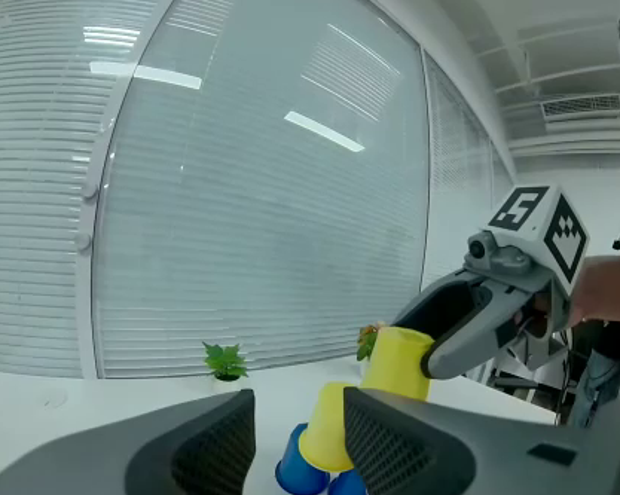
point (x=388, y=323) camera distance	0.786 meters
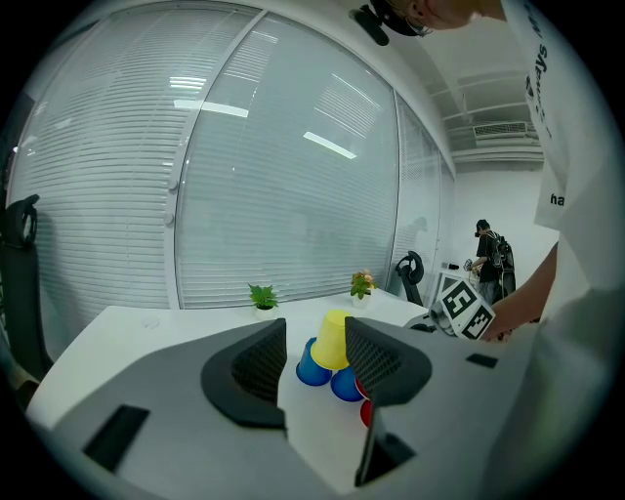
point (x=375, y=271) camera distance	0.820 meters
